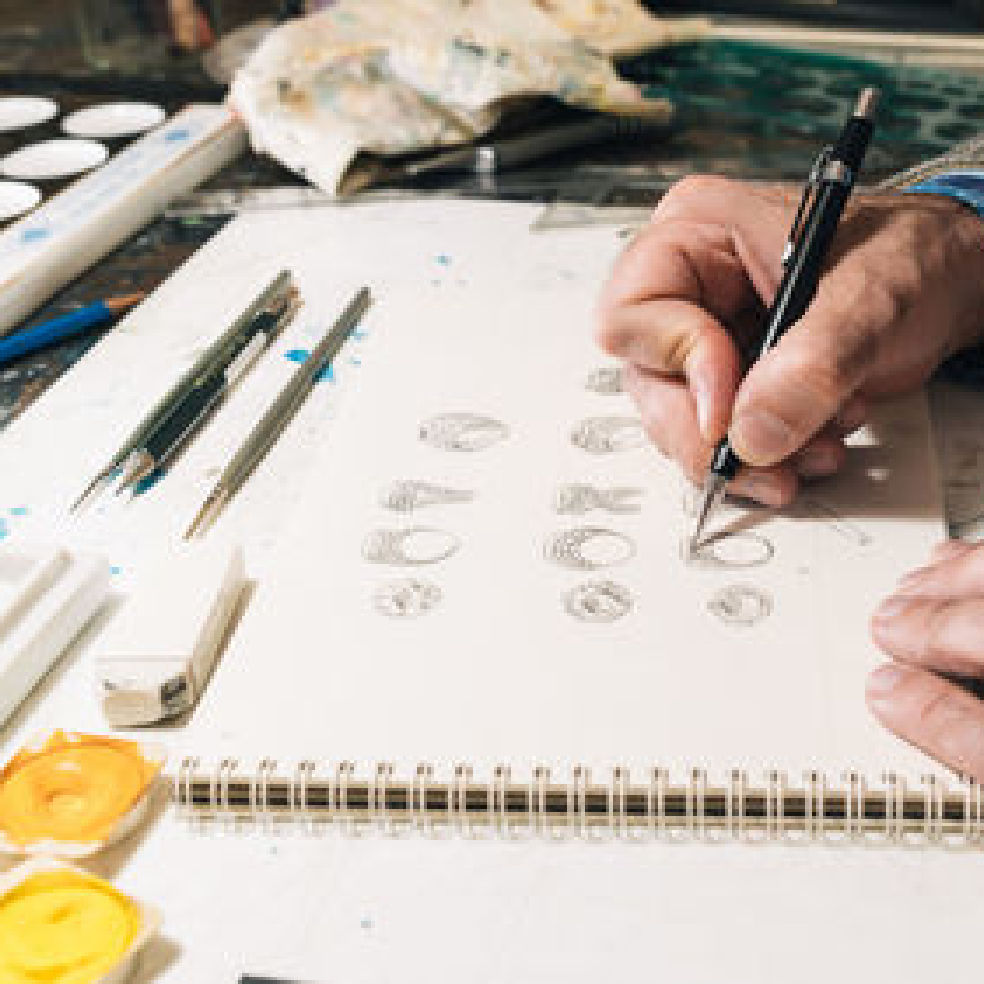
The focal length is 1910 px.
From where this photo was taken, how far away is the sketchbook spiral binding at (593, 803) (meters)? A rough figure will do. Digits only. 0.42
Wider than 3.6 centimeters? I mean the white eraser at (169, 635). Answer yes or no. No
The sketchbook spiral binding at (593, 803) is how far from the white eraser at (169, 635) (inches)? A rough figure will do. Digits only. 4
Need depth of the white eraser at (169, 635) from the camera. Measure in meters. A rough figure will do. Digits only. 0.45
